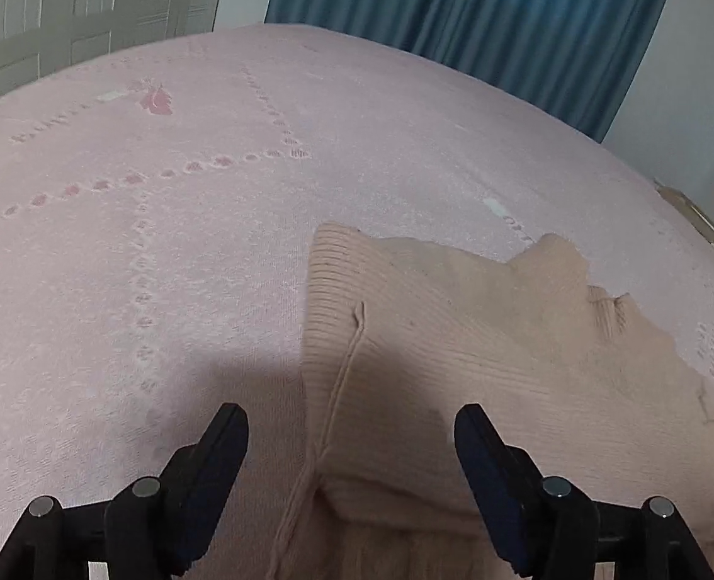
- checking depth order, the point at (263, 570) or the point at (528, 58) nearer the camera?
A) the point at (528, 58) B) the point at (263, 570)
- B
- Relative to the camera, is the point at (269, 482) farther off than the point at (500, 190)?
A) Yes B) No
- B
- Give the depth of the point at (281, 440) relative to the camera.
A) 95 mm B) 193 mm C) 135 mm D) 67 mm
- C
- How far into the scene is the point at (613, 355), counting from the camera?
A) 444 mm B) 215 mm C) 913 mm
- B
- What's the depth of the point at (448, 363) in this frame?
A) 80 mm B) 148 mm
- B
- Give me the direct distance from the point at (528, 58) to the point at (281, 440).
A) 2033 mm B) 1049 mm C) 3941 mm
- A
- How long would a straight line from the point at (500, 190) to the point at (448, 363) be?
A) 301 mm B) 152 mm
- A
